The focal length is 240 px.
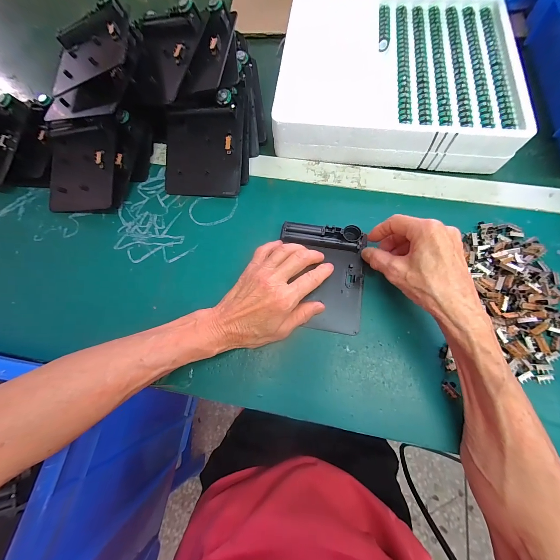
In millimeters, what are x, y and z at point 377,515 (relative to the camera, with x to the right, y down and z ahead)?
(122, 296, 301)

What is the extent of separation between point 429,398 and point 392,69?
1.427ft

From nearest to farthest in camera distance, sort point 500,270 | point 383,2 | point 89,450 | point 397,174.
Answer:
point 89,450 → point 500,270 → point 397,174 → point 383,2

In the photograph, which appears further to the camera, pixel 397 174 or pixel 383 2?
pixel 383 2

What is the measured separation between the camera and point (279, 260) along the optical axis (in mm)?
262

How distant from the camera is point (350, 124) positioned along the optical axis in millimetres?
305

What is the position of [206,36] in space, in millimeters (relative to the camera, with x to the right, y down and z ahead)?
(-92, -304, 299)

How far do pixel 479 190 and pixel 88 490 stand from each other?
0.589 metres

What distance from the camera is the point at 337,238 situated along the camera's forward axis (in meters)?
0.299

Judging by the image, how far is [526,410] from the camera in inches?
7.48

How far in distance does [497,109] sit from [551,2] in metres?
0.251

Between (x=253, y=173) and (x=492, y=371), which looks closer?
(x=492, y=371)

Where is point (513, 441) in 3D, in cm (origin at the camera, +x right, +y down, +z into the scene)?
(18.5, 12.8, 19.0)

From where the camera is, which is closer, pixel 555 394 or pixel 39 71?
pixel 555 394

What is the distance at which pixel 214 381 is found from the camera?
0.268 m

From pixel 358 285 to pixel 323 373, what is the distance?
11.0 centimetres

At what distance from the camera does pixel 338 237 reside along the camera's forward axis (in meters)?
0.300

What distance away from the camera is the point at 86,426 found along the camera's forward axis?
0.193m

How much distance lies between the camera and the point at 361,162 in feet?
1.149

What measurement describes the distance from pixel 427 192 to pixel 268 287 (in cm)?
26.2

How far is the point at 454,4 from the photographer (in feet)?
1.245

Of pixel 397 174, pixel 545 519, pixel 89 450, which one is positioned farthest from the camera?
pixel 397 174

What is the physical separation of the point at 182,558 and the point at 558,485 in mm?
392
